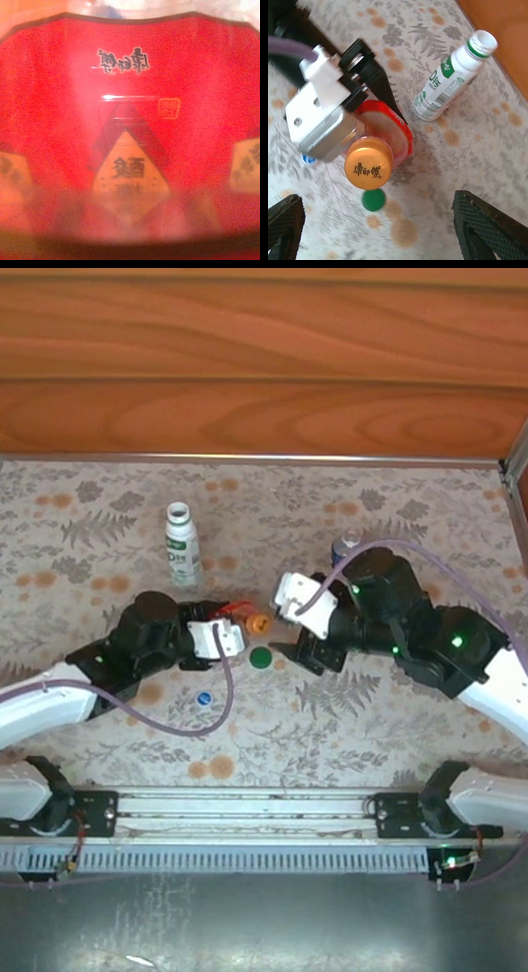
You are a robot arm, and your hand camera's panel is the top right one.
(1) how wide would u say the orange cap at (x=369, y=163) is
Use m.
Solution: Probably around 0.029 meters.
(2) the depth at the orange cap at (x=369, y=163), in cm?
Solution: 12.8 centimeters.
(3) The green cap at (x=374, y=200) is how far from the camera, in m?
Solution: Around 0.355 meters.
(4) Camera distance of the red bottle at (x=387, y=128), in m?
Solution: Estimated at 0.165 meters.
